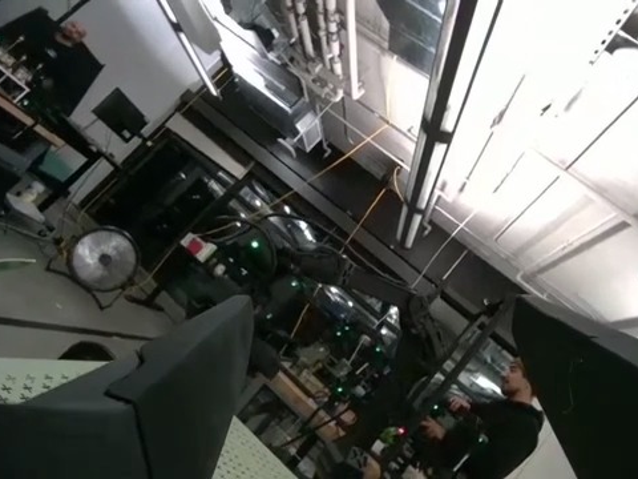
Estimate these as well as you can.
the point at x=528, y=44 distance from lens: 2.10 metres
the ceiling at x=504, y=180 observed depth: 3.40 metres
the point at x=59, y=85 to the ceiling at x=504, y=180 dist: 3.70 metres
